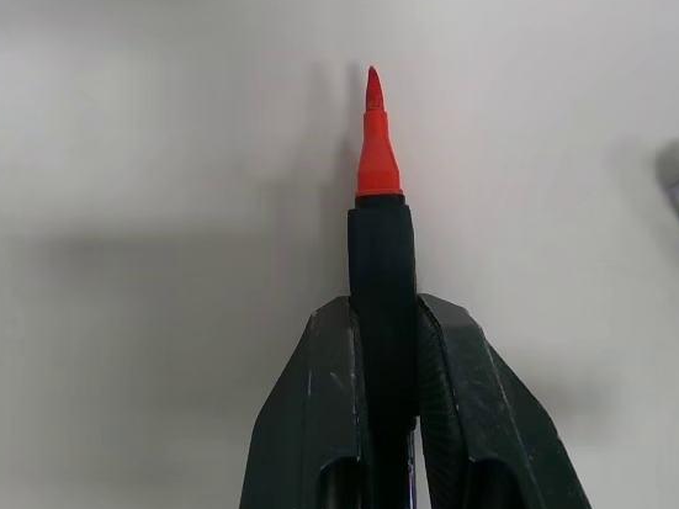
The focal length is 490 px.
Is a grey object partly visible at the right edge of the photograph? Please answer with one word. Yes
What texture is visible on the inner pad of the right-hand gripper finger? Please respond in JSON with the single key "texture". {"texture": "ribbed"}
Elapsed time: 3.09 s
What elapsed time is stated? 3.09 s
If you measured straight from point (237,207) to the red marker at (380,254) with a ruler, what would you get in millimetres? Straight line: 34 mm.
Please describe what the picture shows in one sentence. A dark two-fingered gripper holds a black-bodied pen with a pointed red tip above a pale, plain surface.
